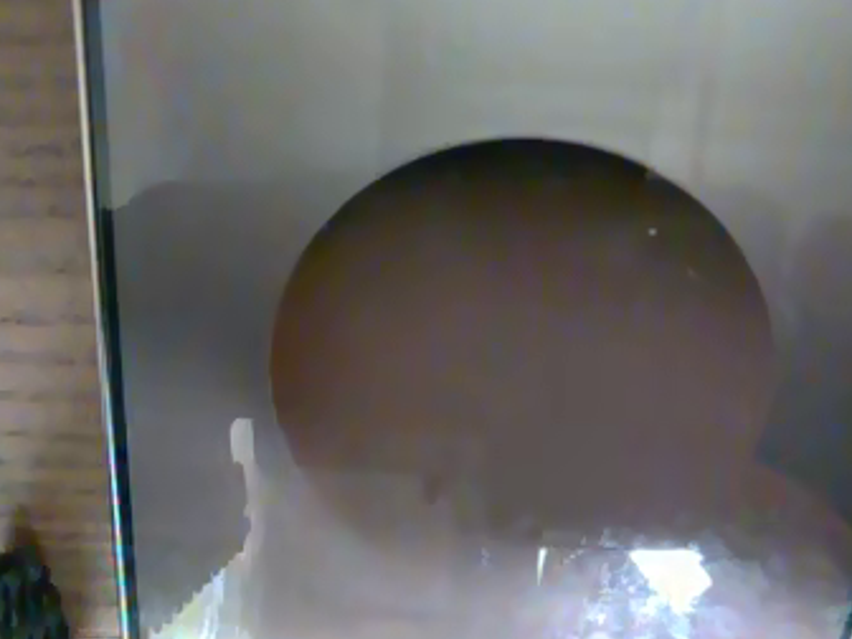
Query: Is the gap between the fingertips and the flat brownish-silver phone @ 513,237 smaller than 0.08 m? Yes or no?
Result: Yes.
